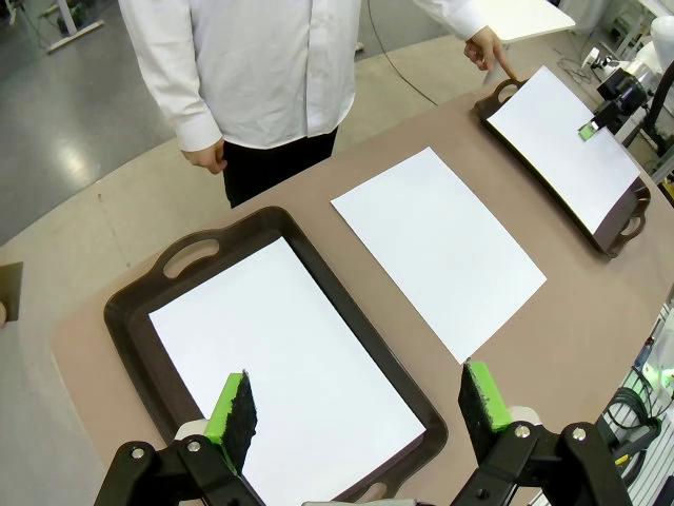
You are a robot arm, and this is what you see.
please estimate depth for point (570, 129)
24.4 inches.
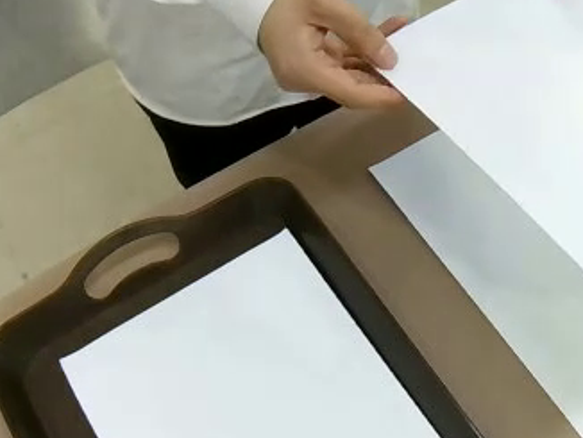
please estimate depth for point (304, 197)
20.2 inches.
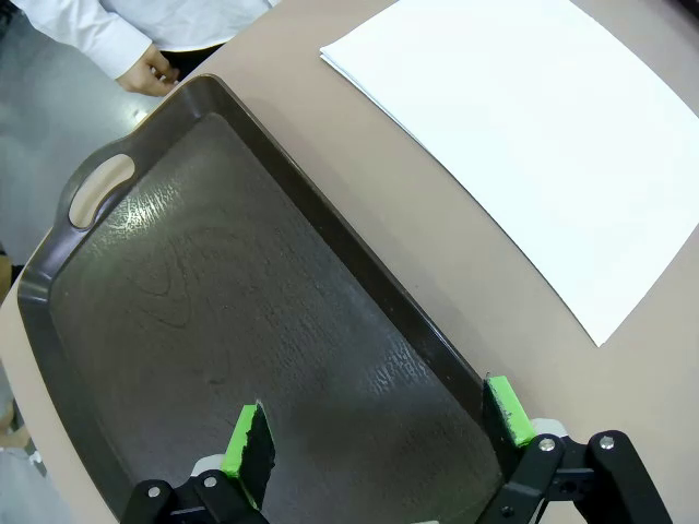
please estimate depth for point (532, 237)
9.2 inches.
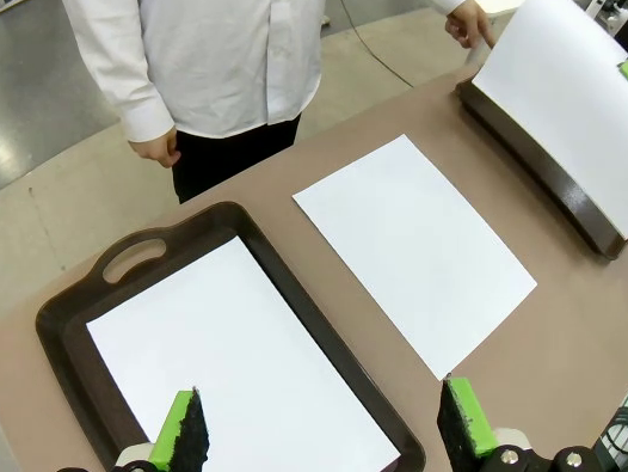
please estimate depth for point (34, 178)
58.1 inches.
